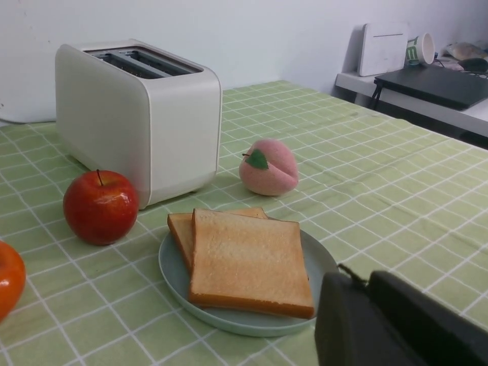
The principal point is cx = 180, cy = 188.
With axes x forward, y left, z up, give the vector in m that goes from the camera to the toasted bread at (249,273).
=> (0.424, -0.063, -0.079)
